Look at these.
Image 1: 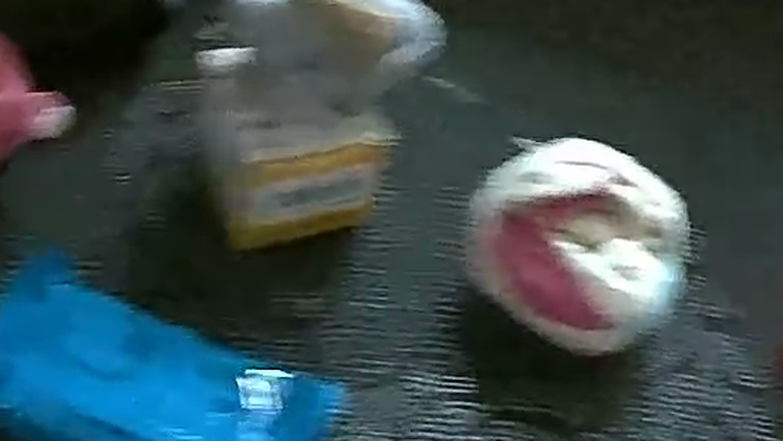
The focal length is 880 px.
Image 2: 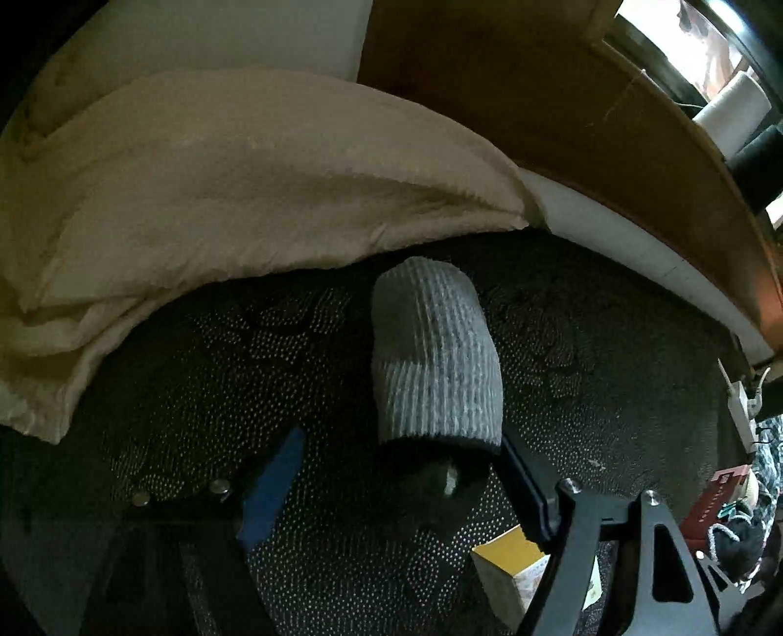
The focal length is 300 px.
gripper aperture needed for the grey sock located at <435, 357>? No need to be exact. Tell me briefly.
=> Maybe 5 centimetres.
